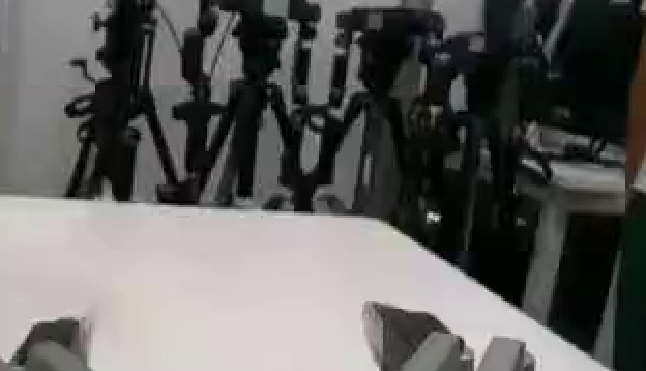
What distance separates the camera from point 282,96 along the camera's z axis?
4.636 ft

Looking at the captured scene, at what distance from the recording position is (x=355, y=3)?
1882mm

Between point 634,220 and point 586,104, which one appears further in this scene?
point 586,104

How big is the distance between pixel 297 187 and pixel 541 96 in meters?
0.693

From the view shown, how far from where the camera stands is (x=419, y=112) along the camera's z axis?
1.447 m

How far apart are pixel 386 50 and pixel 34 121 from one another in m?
0.825

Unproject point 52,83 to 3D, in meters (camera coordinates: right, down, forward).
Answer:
(-0.642, -0.241, 1.553)

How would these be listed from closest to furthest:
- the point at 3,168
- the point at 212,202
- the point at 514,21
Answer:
the point at 212,202
the point at 3,168
the point at 514,21

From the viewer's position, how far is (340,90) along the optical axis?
1.576m

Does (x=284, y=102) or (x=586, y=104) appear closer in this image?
(x=284, y=102)

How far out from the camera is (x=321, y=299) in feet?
1.789

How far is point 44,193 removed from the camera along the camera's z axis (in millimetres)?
1590

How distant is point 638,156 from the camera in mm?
1123

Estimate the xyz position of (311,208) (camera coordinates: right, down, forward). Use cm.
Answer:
(-3.0, 4.8, 147.6)

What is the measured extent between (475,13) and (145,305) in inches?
69.04

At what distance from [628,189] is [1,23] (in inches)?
49.62

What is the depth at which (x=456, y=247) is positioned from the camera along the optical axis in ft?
4.928

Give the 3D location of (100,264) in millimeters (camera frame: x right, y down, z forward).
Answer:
(-181, 64, 536)

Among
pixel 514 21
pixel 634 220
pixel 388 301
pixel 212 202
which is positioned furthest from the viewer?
pixel 514 21

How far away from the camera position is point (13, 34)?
149.1 cm

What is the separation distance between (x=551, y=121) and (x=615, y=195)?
12.81 inches

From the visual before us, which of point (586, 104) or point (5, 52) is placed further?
point (586, 104)

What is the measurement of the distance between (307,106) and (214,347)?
1.085 meters
